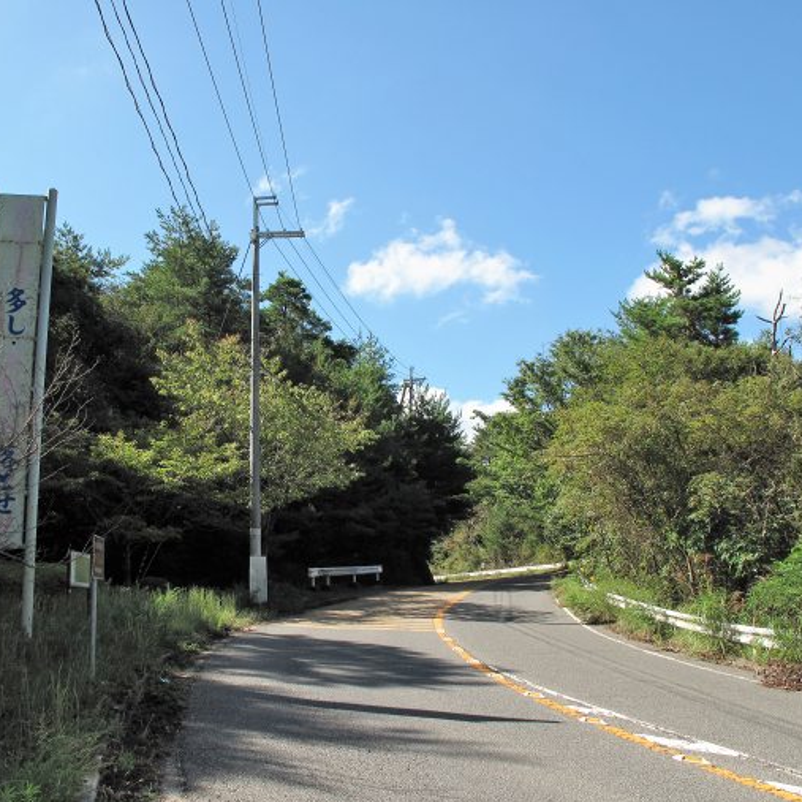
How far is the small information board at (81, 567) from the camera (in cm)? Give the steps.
Edge pixels: (79, 551), (79, 588)
True span ≈ 38.0 cm
Span in pixels = 588 - 551 = 37 px
Focal length ≈ 830 px
Distance from the camera = focal length × true span / span in pixels = 830 × 38.0 / 37 = 852.4 cm
